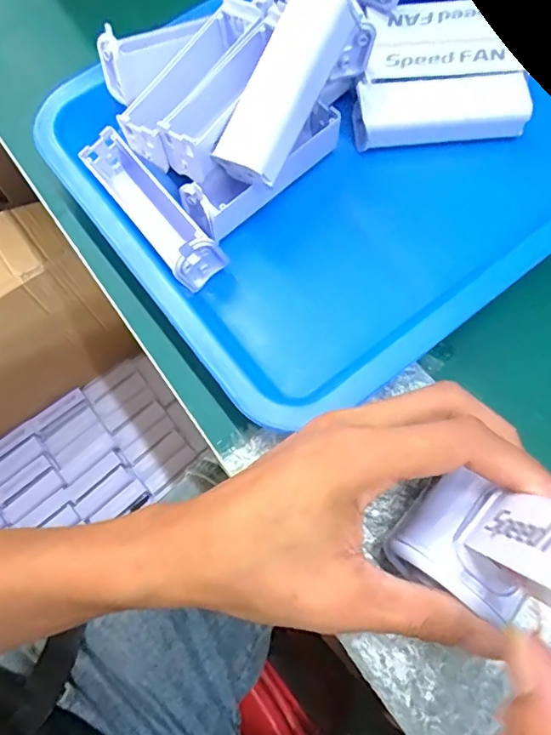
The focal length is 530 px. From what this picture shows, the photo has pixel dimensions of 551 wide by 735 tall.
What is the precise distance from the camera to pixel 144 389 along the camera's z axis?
3.169 ft

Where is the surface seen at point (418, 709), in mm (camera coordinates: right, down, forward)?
(63, 149, 233)

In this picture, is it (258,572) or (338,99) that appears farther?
(338,99)

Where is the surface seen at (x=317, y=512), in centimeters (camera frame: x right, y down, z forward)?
(1.6, 5.4, 19.8)

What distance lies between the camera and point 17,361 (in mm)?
785

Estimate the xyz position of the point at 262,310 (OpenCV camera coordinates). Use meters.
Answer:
(-0.008, -0.033, 0.315)

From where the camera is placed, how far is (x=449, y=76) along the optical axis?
330 millimetres

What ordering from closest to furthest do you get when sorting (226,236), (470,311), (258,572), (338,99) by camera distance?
(258,572), (470,311), (226,236), (338,99)

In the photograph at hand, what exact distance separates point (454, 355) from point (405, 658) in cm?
15.5

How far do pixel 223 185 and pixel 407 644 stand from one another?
0.847 feet

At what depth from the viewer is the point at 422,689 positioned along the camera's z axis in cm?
23.6

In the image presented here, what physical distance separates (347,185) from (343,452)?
0.208 metres

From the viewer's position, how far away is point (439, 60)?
0.332 m

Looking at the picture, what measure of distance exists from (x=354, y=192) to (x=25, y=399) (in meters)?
0.730

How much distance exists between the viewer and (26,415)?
0.922 metres

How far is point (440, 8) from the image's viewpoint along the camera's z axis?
347 mm

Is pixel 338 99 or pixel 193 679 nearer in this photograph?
pixel 338 99

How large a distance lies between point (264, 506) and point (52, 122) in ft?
0.854

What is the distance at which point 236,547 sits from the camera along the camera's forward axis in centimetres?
20.3

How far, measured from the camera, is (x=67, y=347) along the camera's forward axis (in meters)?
0.836

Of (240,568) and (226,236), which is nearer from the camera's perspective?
(240,568)

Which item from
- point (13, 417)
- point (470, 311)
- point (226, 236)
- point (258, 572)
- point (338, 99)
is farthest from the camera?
point (13, 417)

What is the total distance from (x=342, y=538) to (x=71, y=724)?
0.282 m
